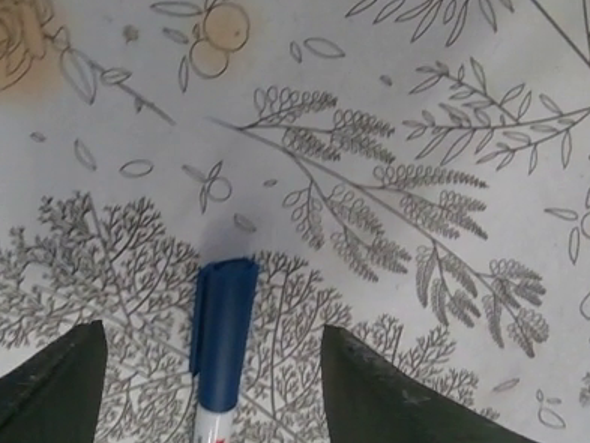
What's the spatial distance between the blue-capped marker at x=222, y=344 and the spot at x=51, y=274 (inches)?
Approx. 1.8 in.
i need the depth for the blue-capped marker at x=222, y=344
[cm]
Approx. 15.8 cm.
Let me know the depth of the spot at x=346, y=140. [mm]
Approx. 155 mm.
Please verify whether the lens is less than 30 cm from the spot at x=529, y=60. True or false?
True.
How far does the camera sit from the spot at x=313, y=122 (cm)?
Approx. 15.2 cm.
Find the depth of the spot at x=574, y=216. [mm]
Approx. 173 mm.
